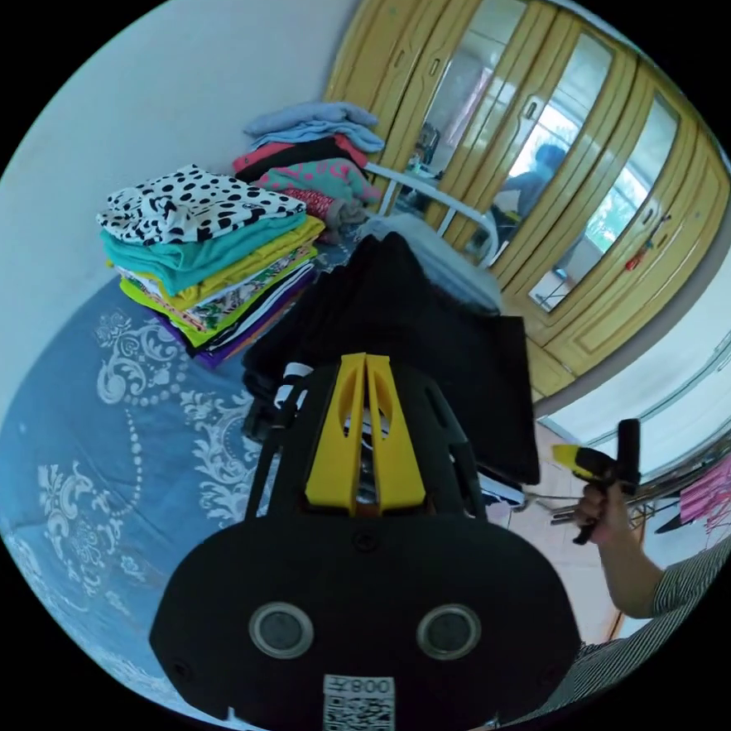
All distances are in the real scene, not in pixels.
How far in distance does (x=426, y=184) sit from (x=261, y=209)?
98.6 cm

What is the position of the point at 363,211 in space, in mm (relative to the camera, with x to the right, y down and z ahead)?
(-13, -744, 984)

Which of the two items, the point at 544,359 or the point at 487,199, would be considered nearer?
the point at 487,199

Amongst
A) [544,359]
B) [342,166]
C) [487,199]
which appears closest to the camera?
[342,166]

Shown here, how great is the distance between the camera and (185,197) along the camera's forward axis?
369mm

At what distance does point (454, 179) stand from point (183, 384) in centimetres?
144.3

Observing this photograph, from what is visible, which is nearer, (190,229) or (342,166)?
(190,229)

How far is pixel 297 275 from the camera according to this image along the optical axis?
23.94 inches

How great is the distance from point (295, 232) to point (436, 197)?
2.817 ft

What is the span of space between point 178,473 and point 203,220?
498 mm

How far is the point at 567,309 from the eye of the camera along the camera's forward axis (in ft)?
3.553

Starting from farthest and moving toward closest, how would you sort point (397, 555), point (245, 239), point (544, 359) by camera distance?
point (544, 359)
point (245, 239)
point (397, 555)

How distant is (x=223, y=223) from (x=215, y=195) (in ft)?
0.753

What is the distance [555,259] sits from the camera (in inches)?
38.12

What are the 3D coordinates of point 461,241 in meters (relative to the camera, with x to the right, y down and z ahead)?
(0.550, -0.712, 1.159)

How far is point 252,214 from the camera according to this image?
0.360 m

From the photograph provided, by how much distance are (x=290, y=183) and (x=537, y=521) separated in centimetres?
251.3

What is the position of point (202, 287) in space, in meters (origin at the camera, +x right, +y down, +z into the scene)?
(-0.278, -0.133, 0.327)

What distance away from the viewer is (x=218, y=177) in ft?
1.428

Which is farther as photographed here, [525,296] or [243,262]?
[525,296]

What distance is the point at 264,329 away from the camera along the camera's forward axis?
590 mm

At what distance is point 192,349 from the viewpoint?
436 mm

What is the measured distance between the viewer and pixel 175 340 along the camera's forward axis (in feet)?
1.673
